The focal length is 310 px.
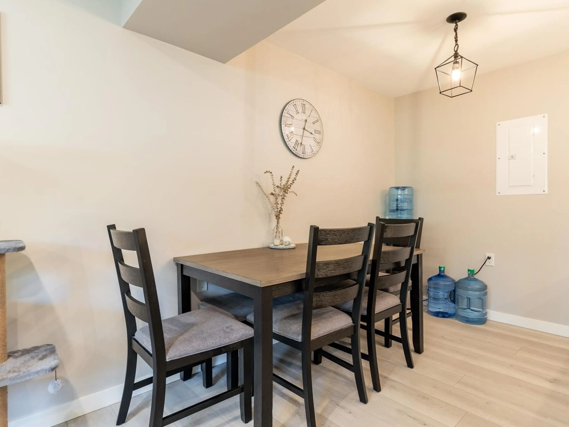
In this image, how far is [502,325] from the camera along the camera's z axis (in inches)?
106

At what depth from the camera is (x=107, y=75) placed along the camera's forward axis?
1.68 metres

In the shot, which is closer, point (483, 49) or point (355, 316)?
point (355, 316)

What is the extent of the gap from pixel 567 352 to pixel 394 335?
1.25 meters

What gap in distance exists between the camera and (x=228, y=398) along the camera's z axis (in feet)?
4.77

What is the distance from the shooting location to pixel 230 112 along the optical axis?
214cm

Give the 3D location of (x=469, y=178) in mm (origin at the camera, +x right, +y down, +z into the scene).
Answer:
(1806, -341, 2950)

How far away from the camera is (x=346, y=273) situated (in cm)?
148

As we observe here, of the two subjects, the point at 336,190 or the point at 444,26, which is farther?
the point at 336,190

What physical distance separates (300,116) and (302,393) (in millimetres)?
1972

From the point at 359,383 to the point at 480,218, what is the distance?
213 cm

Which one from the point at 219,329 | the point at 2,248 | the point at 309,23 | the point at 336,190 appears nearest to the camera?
the point at 2,248

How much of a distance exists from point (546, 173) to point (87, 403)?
3548 millimetres

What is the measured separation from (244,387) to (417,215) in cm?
266

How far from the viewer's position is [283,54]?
246 cm

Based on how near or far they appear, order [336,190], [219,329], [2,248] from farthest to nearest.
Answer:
[336,190], [219,329], [2,248]

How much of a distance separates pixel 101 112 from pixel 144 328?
3.61 feet

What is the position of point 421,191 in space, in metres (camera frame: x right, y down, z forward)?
(1.49, -0.24, 3.32)

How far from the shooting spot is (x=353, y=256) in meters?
1.72

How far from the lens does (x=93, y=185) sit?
164 centimetres

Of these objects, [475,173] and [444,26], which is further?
[475,173]

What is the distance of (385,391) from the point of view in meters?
1.71

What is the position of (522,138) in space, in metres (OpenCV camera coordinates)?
(2.07, -0.65, 2.62)
